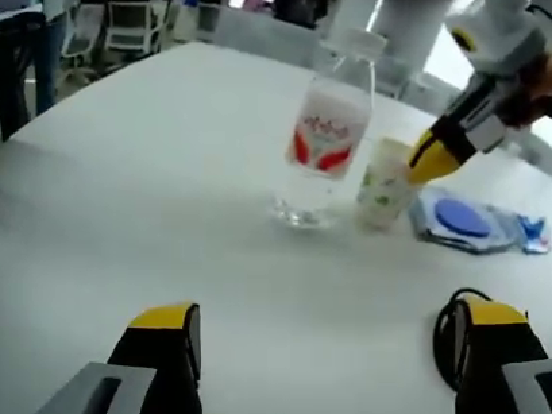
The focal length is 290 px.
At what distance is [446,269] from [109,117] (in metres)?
0.452

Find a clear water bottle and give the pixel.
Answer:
(324,142)

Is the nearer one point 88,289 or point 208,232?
point 88,289

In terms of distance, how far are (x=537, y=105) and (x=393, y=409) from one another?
0.265m

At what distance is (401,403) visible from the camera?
5.53 inches

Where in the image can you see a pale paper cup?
(385, 182)

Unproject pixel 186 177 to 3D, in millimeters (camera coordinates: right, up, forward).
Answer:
(-90, 28, 278)

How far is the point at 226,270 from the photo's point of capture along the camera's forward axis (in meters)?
0.204

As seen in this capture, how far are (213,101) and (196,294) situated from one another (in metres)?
0.370

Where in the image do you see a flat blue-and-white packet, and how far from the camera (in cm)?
[473,223], 33.9 cm

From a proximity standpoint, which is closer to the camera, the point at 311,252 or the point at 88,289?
the point at 88,289

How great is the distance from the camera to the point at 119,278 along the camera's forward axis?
6.68 inches

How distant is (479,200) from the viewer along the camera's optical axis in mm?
449

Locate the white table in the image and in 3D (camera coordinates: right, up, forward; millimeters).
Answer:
(169,162), at (-115, 45, 289)

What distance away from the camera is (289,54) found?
1.047 metres

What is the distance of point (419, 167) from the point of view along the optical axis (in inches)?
9.03

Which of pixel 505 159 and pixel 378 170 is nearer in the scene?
pixel 378 170

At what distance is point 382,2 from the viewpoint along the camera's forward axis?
4581 mm

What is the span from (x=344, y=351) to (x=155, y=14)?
137.64 inches

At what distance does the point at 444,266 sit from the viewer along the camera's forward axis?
0.869 feet

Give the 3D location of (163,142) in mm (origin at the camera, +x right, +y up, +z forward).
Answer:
(-136, 74, 318)
